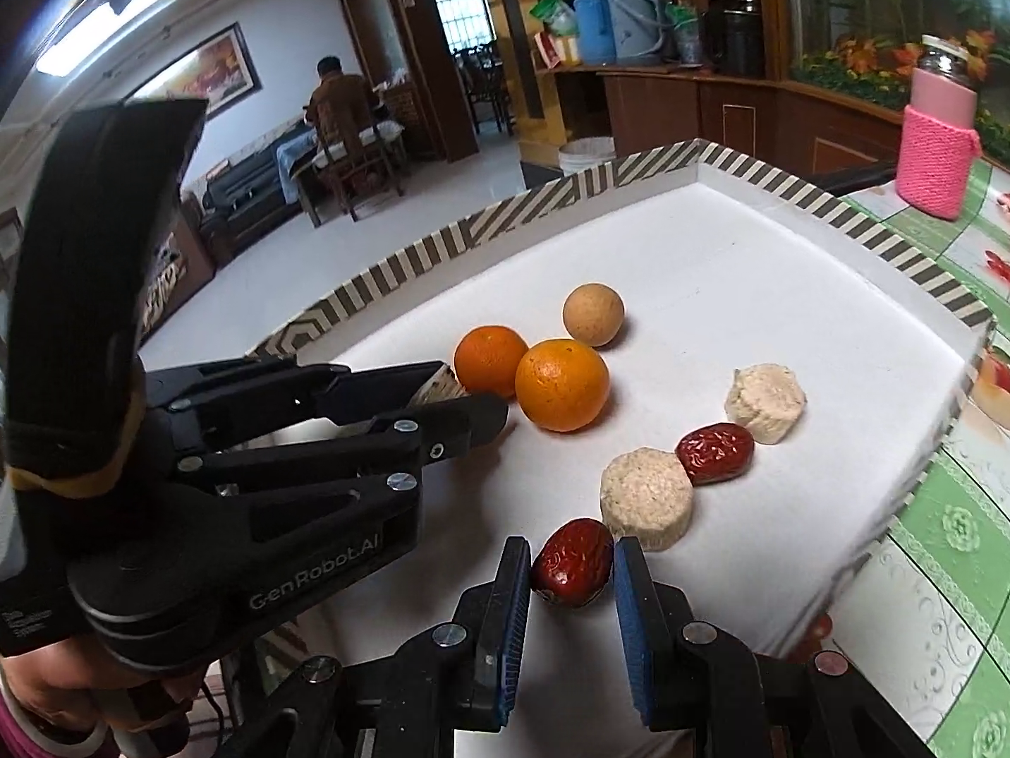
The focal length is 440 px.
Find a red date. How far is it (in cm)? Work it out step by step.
Pixel: (571, 562)
Edge pixels: (552, 602), (600, 522)
Span in the image = √((600 − 552)² + (602 − 522)²) = 93 px
Actual span ≈ 2.6 cm
Depth = focal length × actual span ÷ span in the image = 440 × 2.6 ÷ 93 = 12.3 cm
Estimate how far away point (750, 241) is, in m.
0.22
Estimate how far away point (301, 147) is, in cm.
225.6
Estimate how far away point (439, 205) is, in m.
2.27
